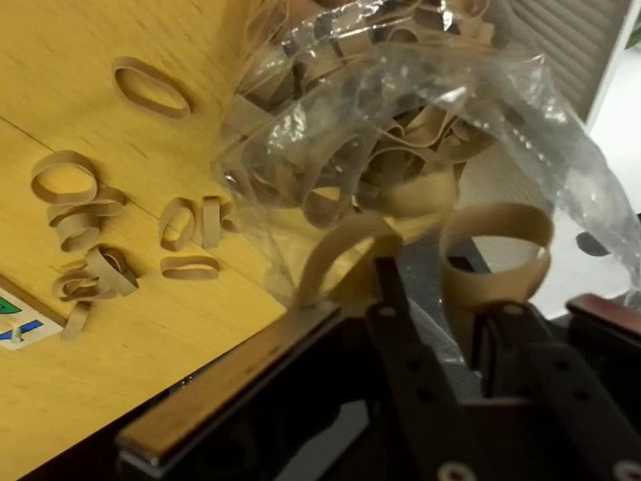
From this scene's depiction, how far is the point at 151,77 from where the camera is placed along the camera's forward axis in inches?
12.50

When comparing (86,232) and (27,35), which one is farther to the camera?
(86,232)

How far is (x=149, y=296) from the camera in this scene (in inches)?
18.77

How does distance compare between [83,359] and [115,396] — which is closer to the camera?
[83,359]

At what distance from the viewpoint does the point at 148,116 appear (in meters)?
0.34

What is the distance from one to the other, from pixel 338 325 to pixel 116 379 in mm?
524

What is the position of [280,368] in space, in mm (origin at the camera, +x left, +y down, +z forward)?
(8, 27, 103)

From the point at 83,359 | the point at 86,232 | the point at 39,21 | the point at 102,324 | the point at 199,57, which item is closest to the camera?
the point at 39,21

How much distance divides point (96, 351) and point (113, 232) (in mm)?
178

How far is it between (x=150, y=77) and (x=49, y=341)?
1.001 feet

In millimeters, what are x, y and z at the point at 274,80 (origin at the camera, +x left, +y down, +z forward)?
(19, -67, 205)

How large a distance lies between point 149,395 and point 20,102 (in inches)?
16.19

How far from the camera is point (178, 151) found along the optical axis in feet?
1.20

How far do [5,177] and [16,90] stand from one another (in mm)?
69

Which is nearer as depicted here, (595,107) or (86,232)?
(595,107)

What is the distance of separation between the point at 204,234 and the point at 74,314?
0.476 feet

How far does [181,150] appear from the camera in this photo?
36.6 cm

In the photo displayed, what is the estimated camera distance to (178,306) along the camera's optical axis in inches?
19.67

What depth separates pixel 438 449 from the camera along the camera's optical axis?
0.07 m

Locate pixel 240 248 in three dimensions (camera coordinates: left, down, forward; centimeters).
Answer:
(7.4, 0.8, 46.2)

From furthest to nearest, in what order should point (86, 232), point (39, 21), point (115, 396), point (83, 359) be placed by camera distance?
1. point (115, 396)
2. point (83, 359)
3. point (86, 232)
4. point (39, 21)

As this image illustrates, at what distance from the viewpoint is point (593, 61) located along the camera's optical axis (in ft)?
0.70

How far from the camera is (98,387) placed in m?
0.57
